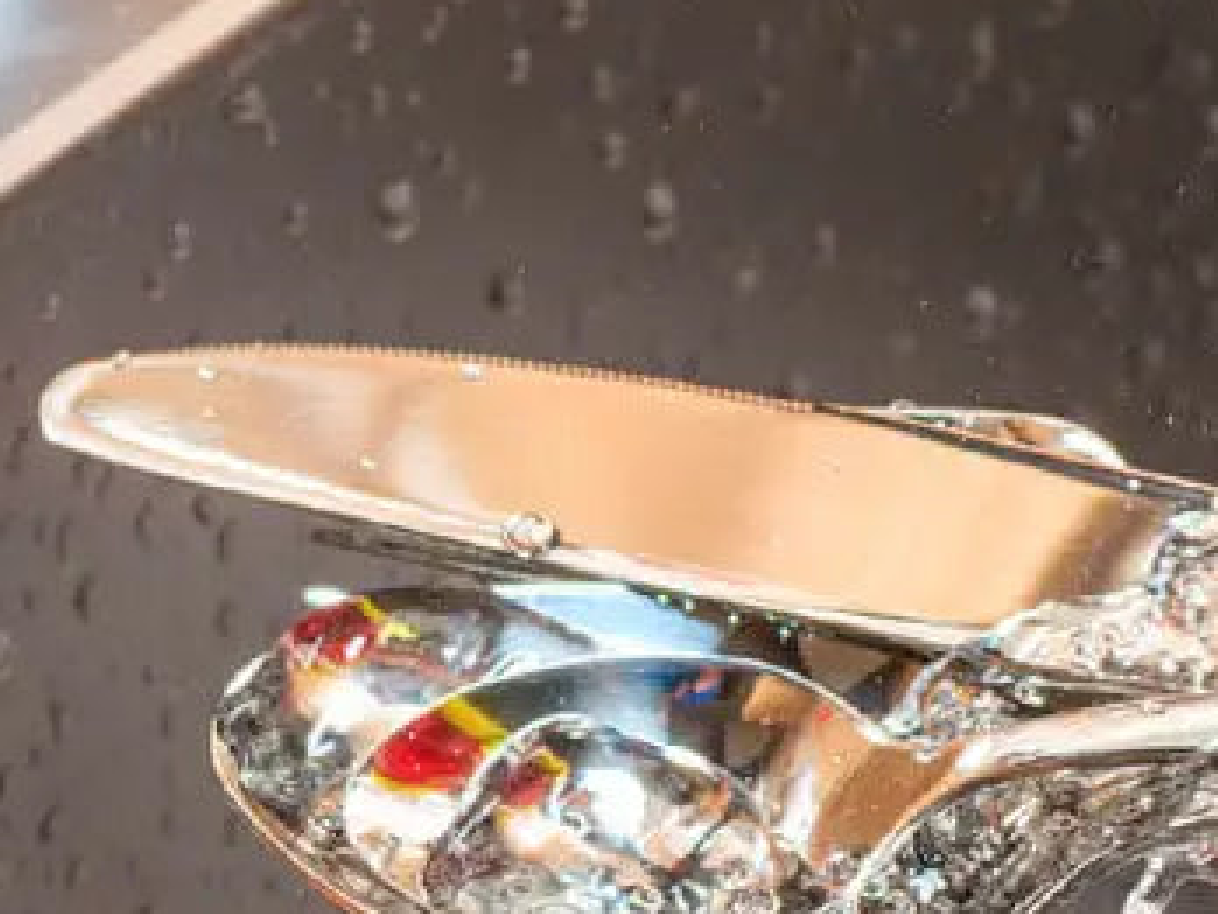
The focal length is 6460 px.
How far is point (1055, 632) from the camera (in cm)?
55.0
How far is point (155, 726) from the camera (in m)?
0.627
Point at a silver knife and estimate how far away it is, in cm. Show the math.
Location: (642, 481)
Opposite edges: (43, 397), (1156, 544)
Apparent span = √((1156 − 43)² + (544 − 397)²) = 1123 px
Actual span ≈ 9.6 cm
Distance = focal length × actual span / apparent span = 6460 × 9.6 / 1123 = 55.2 cm
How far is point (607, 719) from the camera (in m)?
0.548
